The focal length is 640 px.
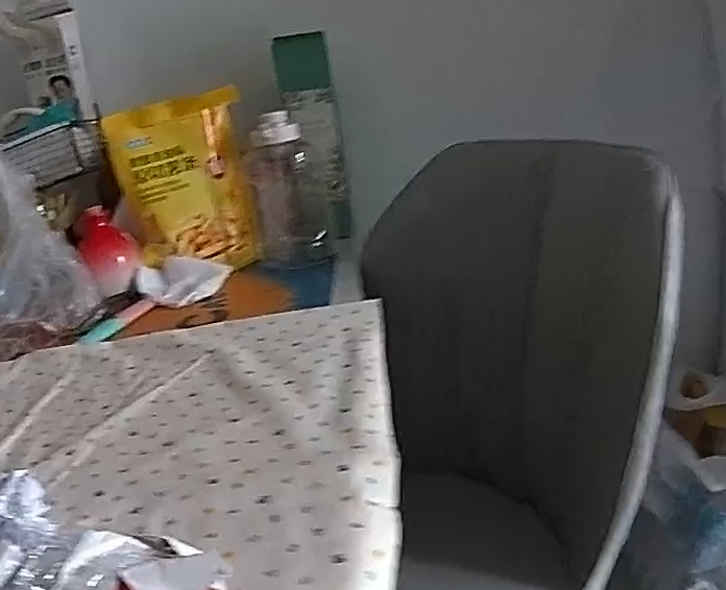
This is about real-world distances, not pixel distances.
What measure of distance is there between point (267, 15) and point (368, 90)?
0.719 ft

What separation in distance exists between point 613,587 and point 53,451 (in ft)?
3.704

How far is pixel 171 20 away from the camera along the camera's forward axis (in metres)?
1.049

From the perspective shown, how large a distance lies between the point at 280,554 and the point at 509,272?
22.35 inches

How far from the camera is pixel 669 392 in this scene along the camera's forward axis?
1126 millimetres

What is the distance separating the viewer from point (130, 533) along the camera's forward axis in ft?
1.216

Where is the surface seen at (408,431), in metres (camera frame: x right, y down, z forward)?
(0.067, 0.194, 0.916)

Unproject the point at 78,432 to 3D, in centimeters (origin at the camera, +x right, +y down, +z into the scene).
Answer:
(-25.1, 11.6, 51.9)

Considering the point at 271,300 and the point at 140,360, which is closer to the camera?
the point at 140,360

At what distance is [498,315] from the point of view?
832 mm

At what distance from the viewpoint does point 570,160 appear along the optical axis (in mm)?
785

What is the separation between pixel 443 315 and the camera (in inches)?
34.38

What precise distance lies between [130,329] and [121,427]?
298 millimetres

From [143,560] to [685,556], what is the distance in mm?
969

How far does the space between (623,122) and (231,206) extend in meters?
0.716

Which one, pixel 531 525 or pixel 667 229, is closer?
pixel 667 229

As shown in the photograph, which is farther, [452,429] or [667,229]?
[452,429]

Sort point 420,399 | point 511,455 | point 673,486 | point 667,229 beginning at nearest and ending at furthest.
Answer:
point 667,229
point 511,455
point 420,399
point 673,486

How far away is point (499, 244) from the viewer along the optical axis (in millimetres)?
831

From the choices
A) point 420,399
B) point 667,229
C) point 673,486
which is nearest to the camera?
point 667,229

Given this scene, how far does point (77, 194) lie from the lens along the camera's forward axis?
1.022m

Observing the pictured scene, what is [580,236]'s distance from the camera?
73.5 cm

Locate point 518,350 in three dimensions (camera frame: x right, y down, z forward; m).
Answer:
(0.203, 0.066, 0.818)
